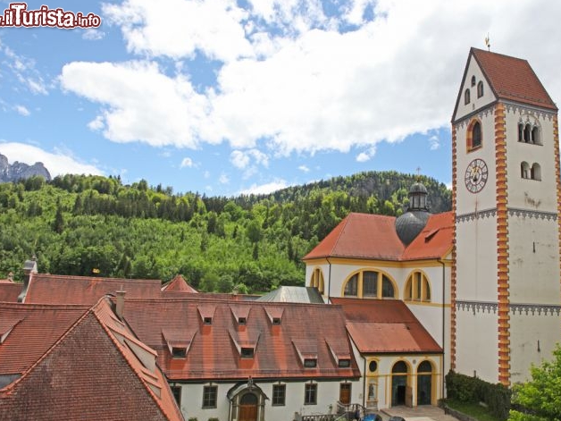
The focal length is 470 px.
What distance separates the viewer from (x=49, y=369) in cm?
1104

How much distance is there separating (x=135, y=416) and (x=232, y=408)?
12272mm

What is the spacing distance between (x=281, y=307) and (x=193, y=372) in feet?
22.1

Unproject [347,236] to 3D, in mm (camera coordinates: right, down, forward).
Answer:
(4835, 1886, 34013)

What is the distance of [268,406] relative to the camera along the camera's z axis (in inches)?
918

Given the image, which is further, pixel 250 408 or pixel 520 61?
pixel 520 61

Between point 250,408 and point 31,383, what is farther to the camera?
point 250,408

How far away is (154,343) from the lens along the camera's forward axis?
23.2 m

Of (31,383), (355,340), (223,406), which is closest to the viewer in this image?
(31,383)

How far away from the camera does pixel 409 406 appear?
26909 millimetres

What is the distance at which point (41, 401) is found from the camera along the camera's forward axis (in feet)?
34.3

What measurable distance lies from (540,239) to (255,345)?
54.5 feet

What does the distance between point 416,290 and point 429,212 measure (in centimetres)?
793

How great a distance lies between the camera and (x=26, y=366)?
579 inches

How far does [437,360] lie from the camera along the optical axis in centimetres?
2824

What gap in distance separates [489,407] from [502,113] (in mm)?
15884

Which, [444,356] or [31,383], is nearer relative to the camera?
[31,383]

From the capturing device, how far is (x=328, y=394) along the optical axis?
2459cm

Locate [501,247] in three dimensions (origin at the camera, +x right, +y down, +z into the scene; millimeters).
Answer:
(11851, 1968, 24983)

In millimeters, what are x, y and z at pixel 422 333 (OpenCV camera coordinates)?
(8971, 7812, 29605)

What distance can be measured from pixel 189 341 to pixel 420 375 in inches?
544

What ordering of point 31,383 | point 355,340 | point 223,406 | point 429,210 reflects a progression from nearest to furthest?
point 31,383
point 223,406
point 355,340
point 429,210

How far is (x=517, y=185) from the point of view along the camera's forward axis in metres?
25.9
